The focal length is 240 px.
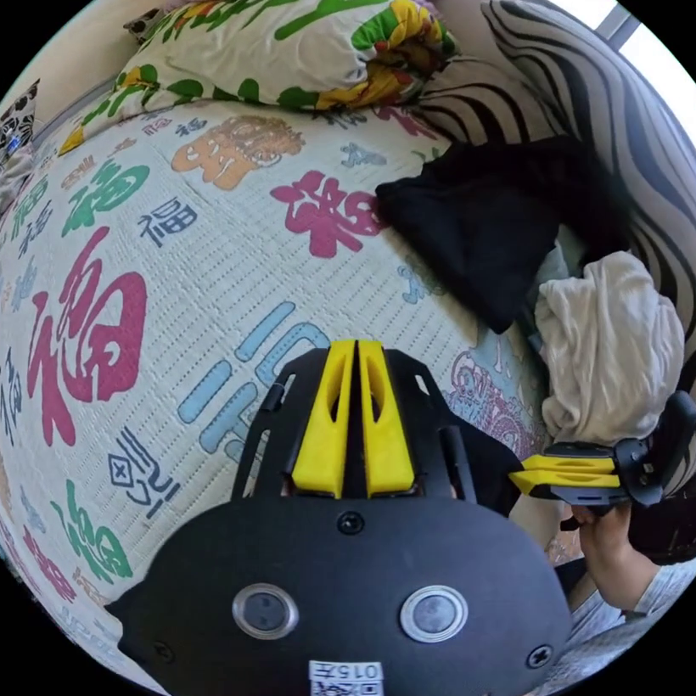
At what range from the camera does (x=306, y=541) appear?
44 mm

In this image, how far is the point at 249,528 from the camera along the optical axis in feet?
0.149

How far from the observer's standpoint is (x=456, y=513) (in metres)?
0.047

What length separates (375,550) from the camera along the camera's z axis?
4.2 cm

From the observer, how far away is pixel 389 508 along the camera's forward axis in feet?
0.163
